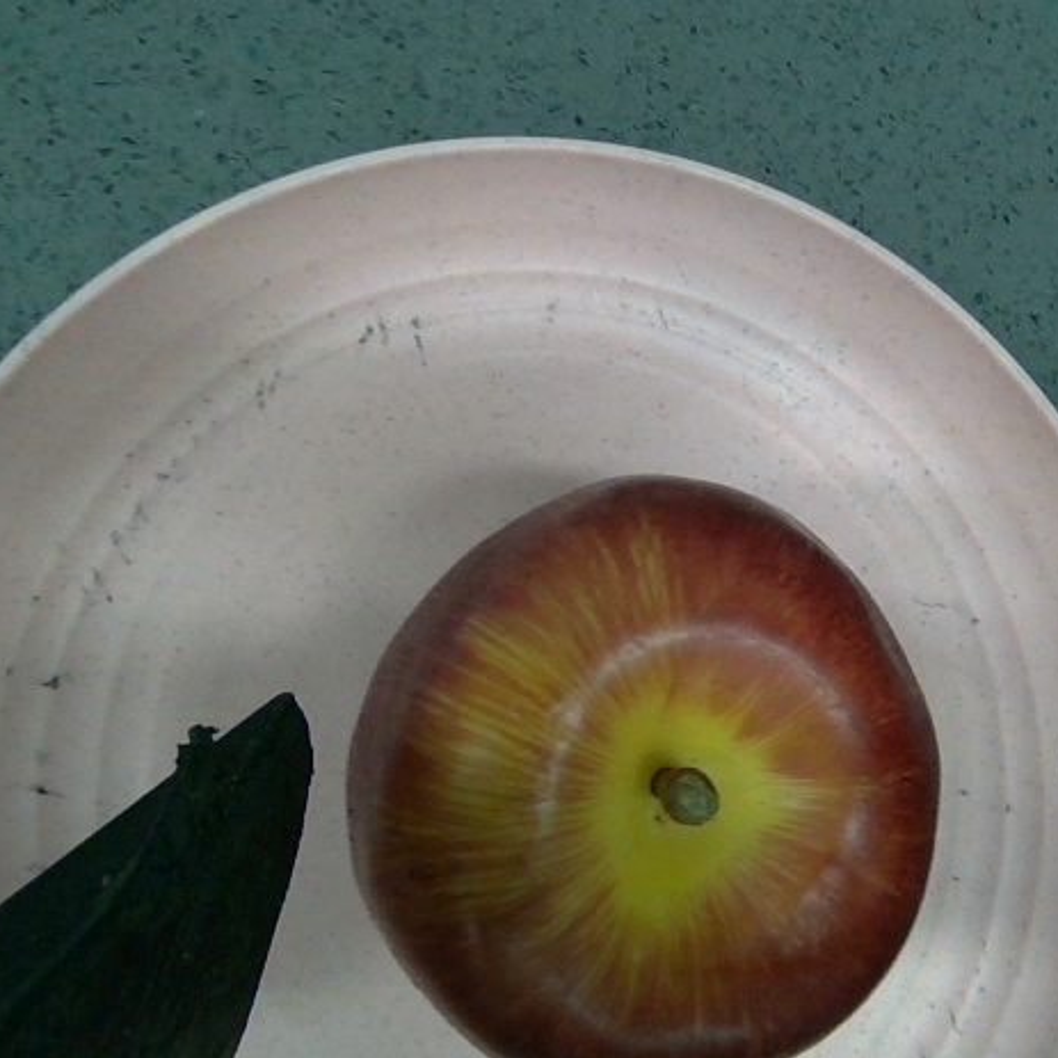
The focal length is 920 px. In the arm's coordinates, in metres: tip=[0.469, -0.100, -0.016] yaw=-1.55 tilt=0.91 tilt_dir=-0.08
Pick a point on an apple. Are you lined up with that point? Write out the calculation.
Apple: at (645, 903)
Spot straight below the gripper: (687, 727)
Gap right in the picture: about -0.004 m
Gap up in the picture: about -0.019 m
Picture right, in the arm's axes = (cos(yaw), sin(yaw)) = (cos(-1.55), sin(-1.55)) = (0.021, -1.000)
Picture up, in the arm's axes = (-sin(yaw), cos(yaw)) = (1.000, 0.021)
Move = gap right * picture right + gap up * picture up = -0.004 * (0.021, -1.000) + (-0.019) * (1.000, 0.021) = (-0.019, 0.004) m
Goal = tip + move = (0.469, -0.100) + (-0.019, 0.004) = (0.450, -0.096) m
Length of the move = sqrt((-0.019)^2 + 0.004^2) = 0.019 m
Lined up (within 0.02 m)? 0.019 < 0.02, so yes
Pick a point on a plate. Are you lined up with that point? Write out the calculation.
Plate: at (551, 341)
Spot straight below the gripper: (687, 727)
Gap right in the picture: about -0.013 m
Gap up in the picture: about 0.085 m
Picture right, in the arm's axes = (cos(yaw), sin(yaw)) = (cos(-1.55), sin(-1.55)) = (0.021, -1.000)
Picture up, in the arm's axes = (-sin(yaw), cos(yaw)) = (1.000, 0.021)
Move = gap right * picture right + gap up * picture up = -0.013 * (0.021, -1.000) + 0.085 * (1.000, 0.021) = (0.085, 0.015) m
Goal = tip + move = (0.469, -0.100) + (0.085, 0.015) = (0.554, -0.085) m
Length of the move = sqrt(0.085^2 + 0.015^2) = 0.086 m
Lined up (within 0.02 m)? 0.086 >= 0.02, so no
